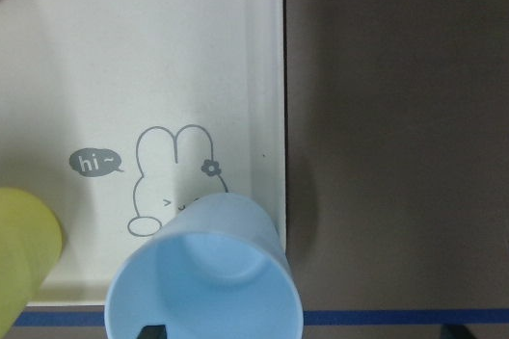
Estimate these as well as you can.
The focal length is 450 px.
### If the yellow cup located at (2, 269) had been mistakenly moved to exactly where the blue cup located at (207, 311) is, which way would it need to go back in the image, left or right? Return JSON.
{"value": "left"}

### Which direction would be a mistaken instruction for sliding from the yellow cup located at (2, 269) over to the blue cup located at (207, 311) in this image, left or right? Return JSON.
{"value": "left"}

